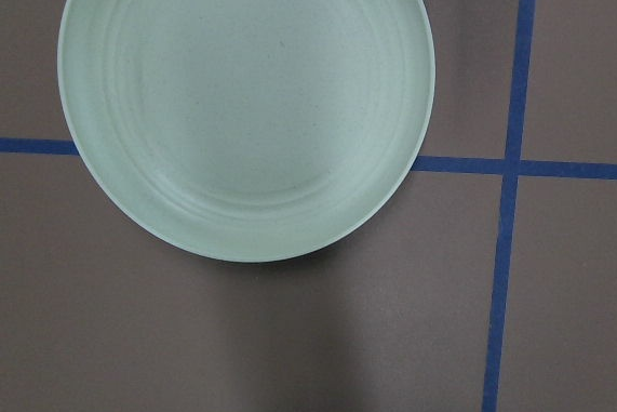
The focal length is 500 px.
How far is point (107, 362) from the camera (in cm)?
36.7
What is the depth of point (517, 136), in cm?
32.4
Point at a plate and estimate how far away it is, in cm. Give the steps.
Pixel: (245, 63)
Edges: (61, 91), (432, 91)
Size in pixels = 432 − 61 = 371 px
Actual size ≈ 22.9 cm
Depth = focal length × actual size / size in pixels = 500 × 22.9 / 371 = 30.9 cm
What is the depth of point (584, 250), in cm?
33.3
